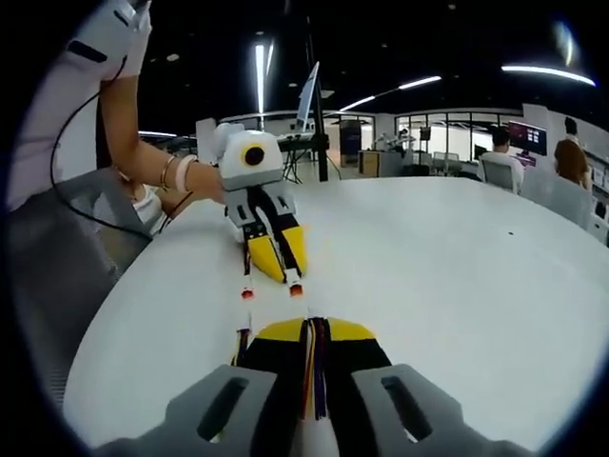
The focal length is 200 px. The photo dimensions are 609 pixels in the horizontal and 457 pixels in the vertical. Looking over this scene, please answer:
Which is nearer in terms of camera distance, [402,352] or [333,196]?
[402,352]

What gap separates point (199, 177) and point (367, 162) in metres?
5.204

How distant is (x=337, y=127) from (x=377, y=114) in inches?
54.31

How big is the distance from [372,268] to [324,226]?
123 millimetres

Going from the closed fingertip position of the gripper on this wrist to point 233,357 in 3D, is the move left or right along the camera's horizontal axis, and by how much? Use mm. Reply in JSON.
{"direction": "left", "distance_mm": 60}

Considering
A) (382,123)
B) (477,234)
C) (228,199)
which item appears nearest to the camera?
(228,199)

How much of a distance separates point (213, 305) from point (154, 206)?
2.536 feet

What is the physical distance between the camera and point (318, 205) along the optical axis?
392mm

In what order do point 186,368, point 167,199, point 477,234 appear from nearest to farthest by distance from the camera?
1. point 186,368
2. point 477,234
3. point 167,199

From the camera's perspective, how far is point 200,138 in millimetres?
4625

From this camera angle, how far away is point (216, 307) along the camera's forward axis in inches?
5.73

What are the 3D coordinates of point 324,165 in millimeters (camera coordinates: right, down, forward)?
(53, -259, 756)

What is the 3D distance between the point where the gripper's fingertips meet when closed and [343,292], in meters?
0.036

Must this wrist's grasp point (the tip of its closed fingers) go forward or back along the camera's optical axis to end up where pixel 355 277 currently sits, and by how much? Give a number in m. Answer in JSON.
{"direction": "forward", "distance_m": 0.048}

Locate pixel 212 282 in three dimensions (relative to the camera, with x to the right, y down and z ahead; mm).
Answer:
(-97, 50, 177)

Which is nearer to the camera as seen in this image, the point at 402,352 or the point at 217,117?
the point at 402,352

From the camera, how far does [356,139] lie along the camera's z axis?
5201 millimetres

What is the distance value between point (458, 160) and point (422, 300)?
18.470 feet

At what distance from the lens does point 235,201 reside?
0.685ft

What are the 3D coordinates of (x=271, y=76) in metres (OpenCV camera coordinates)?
(-0.831, -3.235, 3.223)

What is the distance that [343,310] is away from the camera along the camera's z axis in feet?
0.459

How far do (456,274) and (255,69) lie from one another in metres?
4.071

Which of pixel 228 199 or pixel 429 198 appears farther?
pixel 429 198

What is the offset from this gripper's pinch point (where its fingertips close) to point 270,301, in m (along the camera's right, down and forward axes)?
(-0.044, 0.001, 0.026)

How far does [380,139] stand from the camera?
4.914 meters

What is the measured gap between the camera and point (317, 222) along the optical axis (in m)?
0.308

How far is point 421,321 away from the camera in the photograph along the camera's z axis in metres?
0.119
